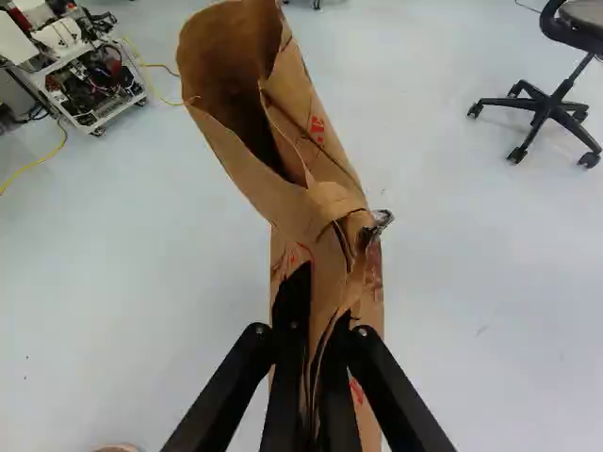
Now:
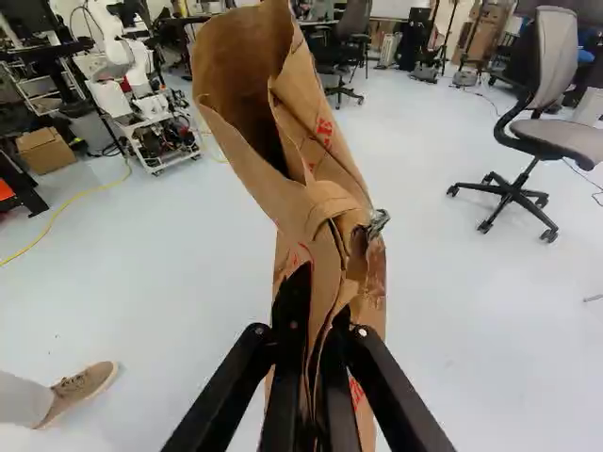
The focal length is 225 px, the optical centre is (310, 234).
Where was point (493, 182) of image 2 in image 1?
[522, 94]
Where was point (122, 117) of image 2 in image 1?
[28, 62]
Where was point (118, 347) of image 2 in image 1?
[98, 361]
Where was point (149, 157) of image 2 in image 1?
[80, 113]
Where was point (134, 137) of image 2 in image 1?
[52, 87]
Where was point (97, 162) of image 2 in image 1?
[25, 130]
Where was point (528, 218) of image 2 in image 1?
[565, 139]
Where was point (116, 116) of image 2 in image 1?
[20, 62]
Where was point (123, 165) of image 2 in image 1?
[56, 128]
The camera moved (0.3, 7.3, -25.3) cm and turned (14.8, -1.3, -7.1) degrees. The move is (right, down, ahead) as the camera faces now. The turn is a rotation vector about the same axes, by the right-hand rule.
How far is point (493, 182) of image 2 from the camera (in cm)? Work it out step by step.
Match in image 1: (522, 94)
Lens distortion: too large to triangulate
Depth by eye ~ 180.6 cm
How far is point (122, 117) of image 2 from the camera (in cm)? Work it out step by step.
Match in image 1: (28, 62)
Lens distortion: too large to triangulate
Depth by eye ~ 144.2 cm
